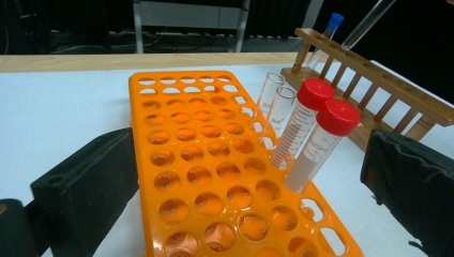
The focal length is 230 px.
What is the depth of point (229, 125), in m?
0.218
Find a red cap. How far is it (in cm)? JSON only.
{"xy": [337, 116], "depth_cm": 12.2}
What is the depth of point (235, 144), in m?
0.201
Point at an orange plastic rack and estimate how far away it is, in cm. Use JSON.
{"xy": [221, 210], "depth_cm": 14.9}
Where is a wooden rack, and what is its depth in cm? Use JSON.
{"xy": [436, 110], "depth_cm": 22.7}
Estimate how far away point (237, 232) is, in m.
0.138
